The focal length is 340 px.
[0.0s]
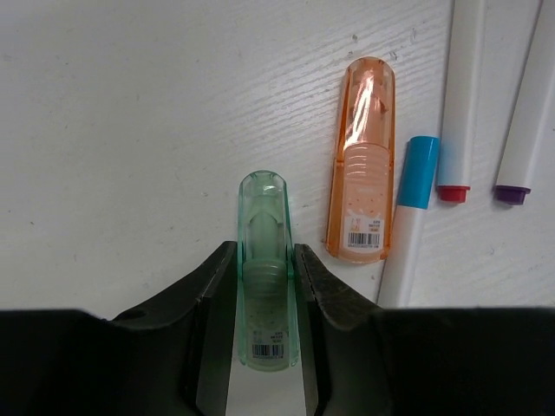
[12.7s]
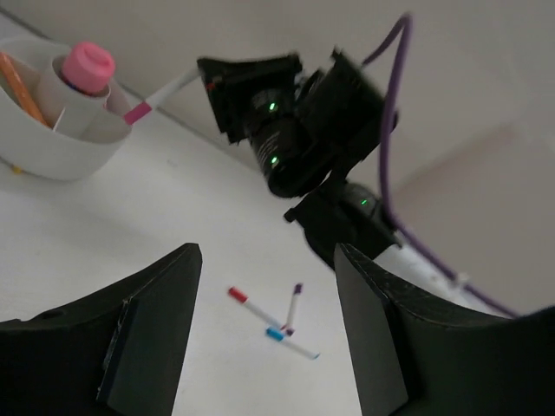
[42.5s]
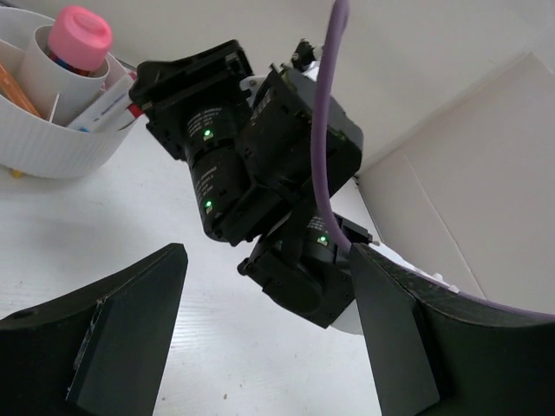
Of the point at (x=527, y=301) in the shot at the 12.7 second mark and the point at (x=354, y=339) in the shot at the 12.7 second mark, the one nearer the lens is the point at (x=354, y=339) in the shot at the 12.7 second mark.
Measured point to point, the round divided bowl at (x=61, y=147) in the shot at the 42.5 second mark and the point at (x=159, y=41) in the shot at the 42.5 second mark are 326 mm apart.
